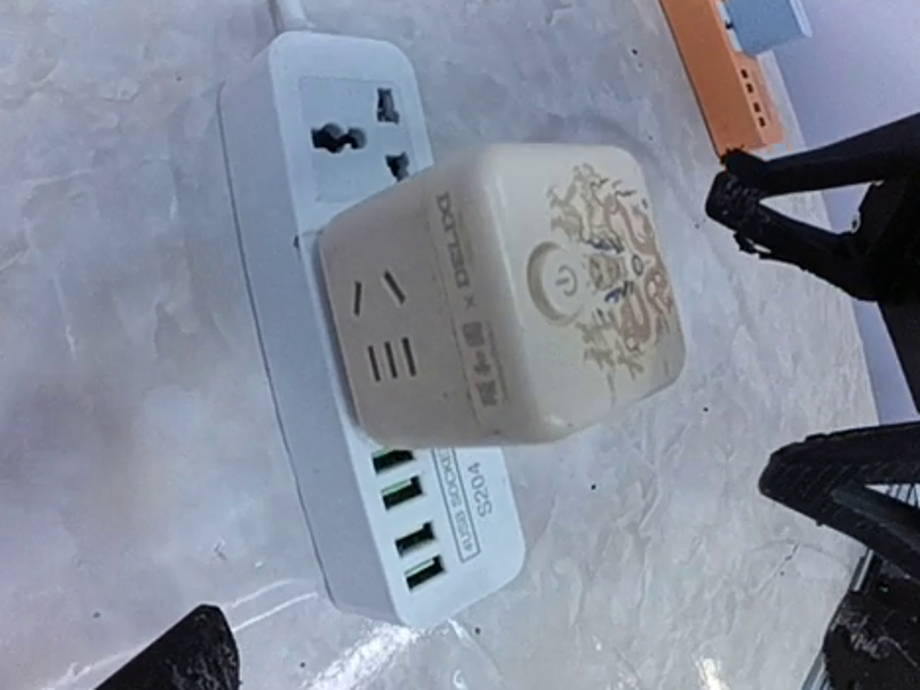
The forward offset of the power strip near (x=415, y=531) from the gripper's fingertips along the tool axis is 6.4 centimetres.
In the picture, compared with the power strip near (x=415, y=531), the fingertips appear lower.
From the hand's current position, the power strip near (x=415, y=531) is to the left.
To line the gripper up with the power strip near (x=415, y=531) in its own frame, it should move 2.8 centimetres left and 4.0 centimetres down.
